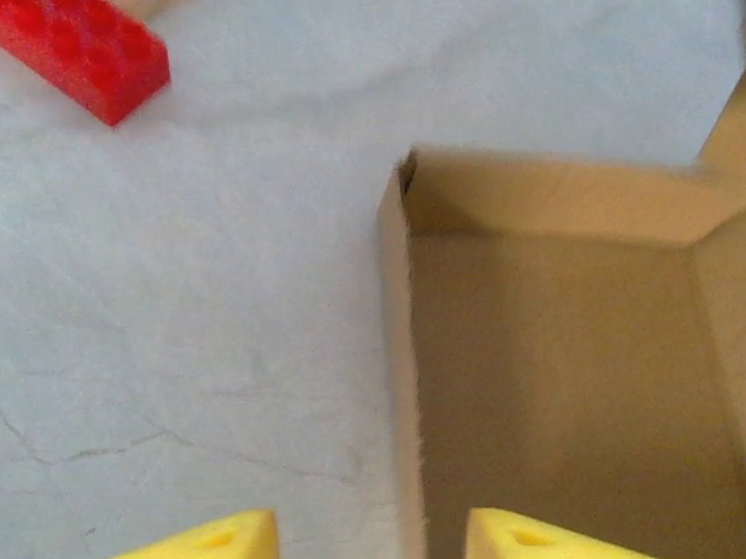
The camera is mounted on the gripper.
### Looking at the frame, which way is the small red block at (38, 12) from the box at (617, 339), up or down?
up

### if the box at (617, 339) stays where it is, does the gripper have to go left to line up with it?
no

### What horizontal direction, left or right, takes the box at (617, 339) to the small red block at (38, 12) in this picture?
left

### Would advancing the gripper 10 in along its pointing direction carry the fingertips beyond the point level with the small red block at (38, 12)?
yes

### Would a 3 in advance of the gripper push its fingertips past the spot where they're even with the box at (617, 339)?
no

